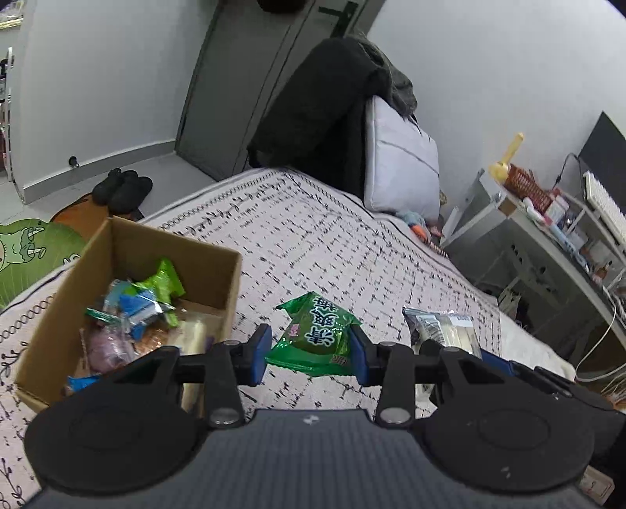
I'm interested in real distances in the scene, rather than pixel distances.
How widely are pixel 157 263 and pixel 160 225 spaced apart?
0.403ft

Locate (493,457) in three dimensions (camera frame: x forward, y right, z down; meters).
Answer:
(0.039, 0.037, 0.039)

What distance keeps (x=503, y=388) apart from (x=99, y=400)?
107 mm

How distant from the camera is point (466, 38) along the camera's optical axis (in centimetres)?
67.9

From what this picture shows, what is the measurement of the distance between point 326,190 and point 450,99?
636 millimetres

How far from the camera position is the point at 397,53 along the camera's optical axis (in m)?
0.821

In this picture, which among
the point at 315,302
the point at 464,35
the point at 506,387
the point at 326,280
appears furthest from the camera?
the point at 464,35

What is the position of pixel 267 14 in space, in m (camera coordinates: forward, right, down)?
(0.921, -0.187, -1.079)

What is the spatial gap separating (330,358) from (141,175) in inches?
55.36

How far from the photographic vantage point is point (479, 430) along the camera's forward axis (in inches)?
1.90

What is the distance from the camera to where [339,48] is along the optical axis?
547 mm

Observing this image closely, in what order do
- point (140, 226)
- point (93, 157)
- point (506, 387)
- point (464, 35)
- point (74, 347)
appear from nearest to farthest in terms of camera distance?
point (506, 387) < point (74, 347) < point (140, 226) < point (464, 35) < point (93, 157)

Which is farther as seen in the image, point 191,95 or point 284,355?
point 191,95

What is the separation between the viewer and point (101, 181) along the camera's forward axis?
3.348ft

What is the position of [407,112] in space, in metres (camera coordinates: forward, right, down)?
(0.682, 0.264, -0.400)

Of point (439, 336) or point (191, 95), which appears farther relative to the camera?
point (191, 95)

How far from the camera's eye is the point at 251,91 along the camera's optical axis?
1.125 m

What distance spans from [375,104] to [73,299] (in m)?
0.689

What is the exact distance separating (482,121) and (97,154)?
5.156ft

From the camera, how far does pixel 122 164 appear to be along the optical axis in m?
1.150

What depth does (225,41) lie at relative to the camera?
105.8cm

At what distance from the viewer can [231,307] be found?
23.8cm

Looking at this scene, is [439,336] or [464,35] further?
[464,35]
